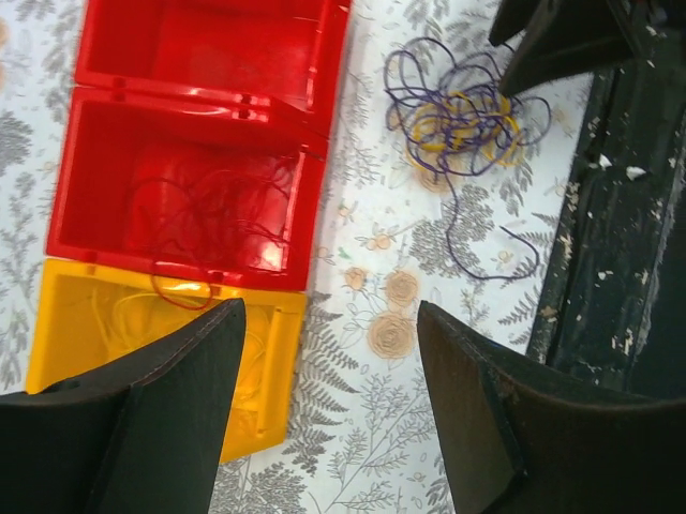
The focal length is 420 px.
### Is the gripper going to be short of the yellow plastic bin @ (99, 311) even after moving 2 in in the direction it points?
Yep

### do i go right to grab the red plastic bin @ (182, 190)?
Nope

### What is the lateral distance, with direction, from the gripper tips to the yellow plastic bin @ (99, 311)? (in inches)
Close to 7.5 in to the left.

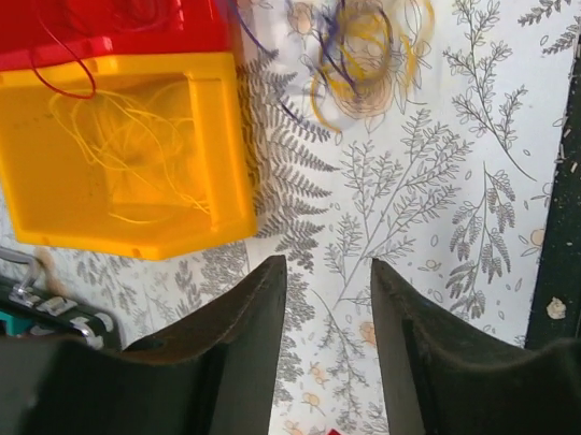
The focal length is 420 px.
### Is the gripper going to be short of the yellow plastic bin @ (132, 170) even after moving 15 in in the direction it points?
Nope

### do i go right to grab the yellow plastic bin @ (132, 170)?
Nope

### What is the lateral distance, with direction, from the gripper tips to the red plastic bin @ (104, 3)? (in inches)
Close to 6.6 in to the left.

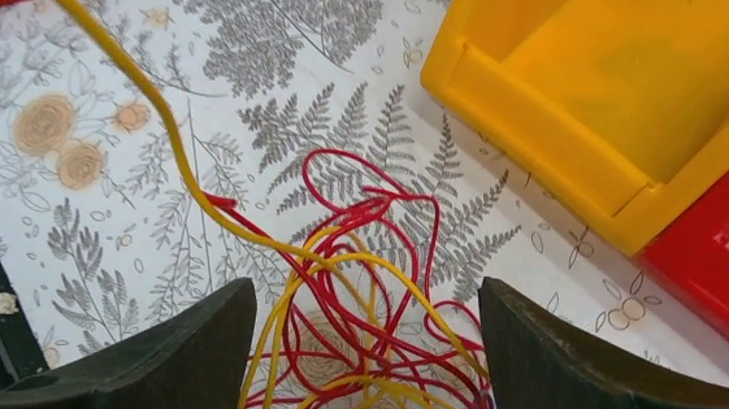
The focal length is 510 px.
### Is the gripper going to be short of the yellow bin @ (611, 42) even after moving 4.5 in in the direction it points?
Yep

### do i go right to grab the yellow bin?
Yep

